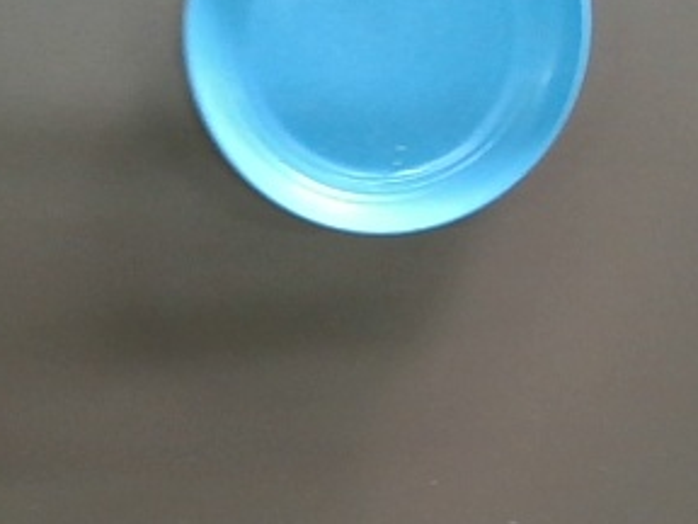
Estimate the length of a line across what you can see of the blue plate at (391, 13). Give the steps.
Actual span ~ 19.7 cm
Edge pixels: (185, 25), (590, 25)
Span in the image = 590 - 185 = 405 px
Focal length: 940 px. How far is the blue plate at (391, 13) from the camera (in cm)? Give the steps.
Depth = focal length * actual span / span in the image = 940 * 19.7 / 405 = 45.7 cm
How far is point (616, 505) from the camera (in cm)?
59.2
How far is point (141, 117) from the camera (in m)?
0.479
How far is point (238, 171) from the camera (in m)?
0.471
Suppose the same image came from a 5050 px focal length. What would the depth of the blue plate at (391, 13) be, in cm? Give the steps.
Depth = focal length * actual span / span in the image = 5050 * 19.7 / 405 = 245.6 cm
